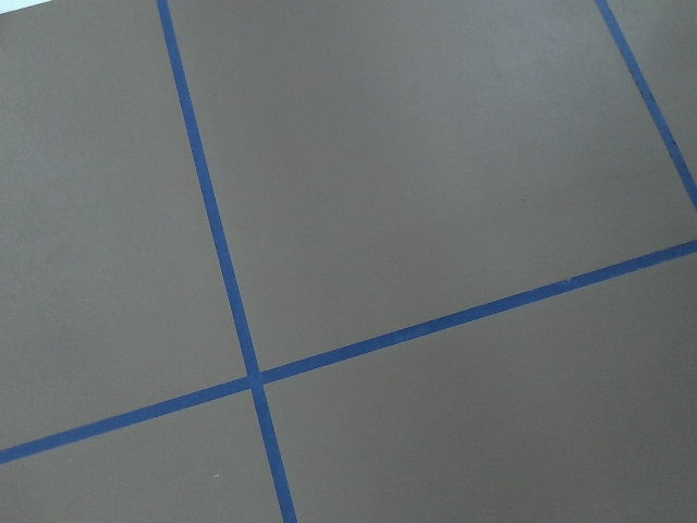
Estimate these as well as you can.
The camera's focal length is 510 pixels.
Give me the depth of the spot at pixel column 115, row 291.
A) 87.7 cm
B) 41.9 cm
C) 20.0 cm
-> B) 41.9 cm
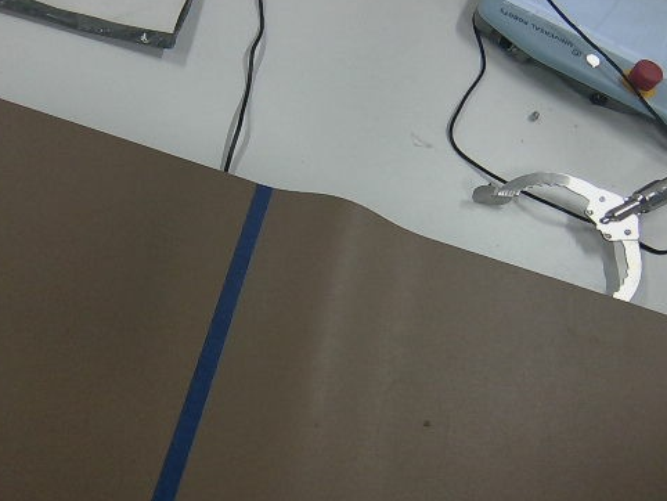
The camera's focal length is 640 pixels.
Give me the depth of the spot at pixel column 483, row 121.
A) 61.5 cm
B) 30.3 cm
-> A) 61.5 cm
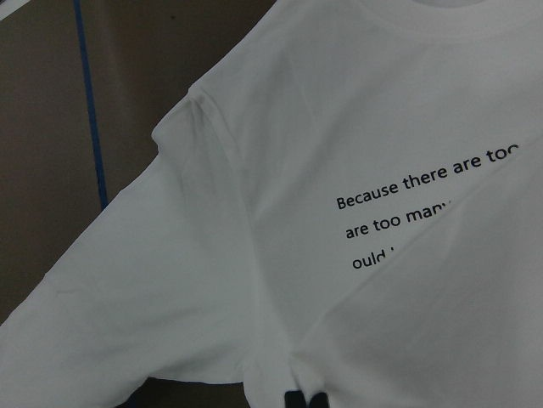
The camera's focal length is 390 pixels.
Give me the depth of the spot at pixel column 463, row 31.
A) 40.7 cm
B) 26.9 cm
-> B) 26.9 cm
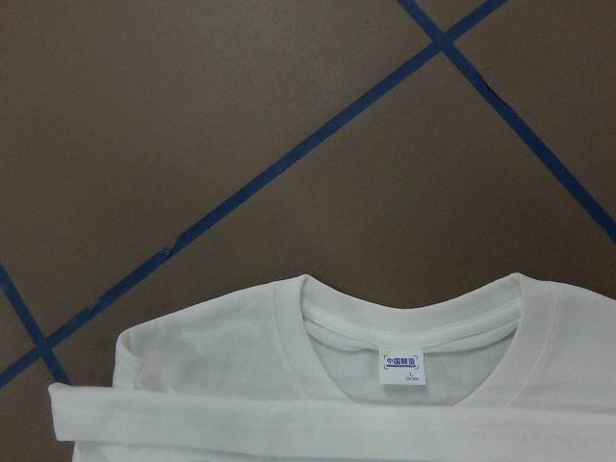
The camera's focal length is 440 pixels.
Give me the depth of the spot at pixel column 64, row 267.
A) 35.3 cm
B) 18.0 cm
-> A) 35.3 cm
